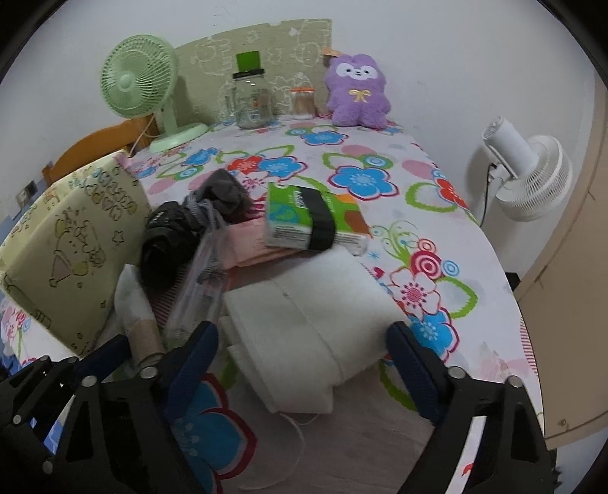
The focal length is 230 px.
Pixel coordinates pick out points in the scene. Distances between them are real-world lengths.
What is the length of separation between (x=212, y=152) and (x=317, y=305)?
373 millimetres

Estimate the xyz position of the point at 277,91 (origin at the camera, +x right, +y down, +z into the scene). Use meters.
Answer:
(-0.063, -0.447, 0.501)

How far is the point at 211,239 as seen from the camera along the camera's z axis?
16.6 cm

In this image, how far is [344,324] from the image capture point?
112mm

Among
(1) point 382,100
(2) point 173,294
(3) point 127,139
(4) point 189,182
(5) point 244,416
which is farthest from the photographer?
(3) point 127,139

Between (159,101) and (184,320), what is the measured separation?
1.693 ft

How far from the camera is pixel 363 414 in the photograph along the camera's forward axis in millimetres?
98

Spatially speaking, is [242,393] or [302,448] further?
[242,393]

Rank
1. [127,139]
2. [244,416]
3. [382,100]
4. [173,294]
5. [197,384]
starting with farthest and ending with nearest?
[127,139], [382,100], [173,294], [244,416], [197,384]

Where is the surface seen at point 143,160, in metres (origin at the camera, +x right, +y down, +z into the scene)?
(-0.381, -0.239, 0.432)

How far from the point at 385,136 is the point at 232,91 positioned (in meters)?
0.338

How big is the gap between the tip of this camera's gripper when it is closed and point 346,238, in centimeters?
6.7

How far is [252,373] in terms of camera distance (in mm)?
101

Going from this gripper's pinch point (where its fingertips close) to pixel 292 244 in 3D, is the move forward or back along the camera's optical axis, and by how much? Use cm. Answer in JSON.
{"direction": "forward", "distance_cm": 2.8}

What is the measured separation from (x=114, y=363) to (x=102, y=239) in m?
0.096

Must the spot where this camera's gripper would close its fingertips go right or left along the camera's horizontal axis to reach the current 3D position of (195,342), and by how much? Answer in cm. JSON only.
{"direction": "left", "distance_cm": 4.5}

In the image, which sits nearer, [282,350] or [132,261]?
[282,350]

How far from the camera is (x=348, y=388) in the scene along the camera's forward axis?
0.109 meters

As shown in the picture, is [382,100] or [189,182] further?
[382,100]

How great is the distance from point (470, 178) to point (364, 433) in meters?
0.800

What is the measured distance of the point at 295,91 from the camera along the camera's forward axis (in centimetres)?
42.3

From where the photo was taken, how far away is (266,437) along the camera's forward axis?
92 millimetres

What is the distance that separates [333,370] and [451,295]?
0.340ft

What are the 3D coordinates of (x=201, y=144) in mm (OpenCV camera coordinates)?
(-216, -248, 426)

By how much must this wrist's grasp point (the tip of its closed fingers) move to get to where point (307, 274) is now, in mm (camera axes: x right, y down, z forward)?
(2, -28, 9)

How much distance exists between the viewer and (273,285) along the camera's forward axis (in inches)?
5.24

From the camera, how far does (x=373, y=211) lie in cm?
21.1
